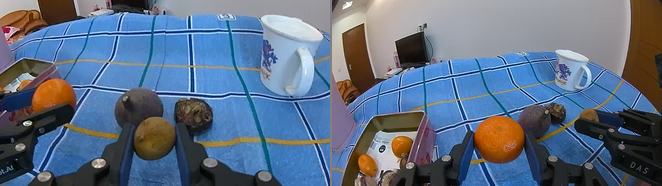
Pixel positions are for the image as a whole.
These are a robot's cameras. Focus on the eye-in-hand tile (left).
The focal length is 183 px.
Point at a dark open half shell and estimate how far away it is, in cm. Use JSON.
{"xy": [194, 115], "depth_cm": 18.2}
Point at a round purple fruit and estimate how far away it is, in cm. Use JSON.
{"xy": [139, 107], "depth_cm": 17.3}
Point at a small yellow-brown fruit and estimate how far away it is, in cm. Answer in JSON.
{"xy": [154, 137], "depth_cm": 10.3}
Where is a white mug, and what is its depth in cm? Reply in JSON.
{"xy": [288, 55], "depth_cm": 18.1}
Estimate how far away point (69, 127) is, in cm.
21.0
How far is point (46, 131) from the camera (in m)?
0.122
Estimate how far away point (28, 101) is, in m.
0.159
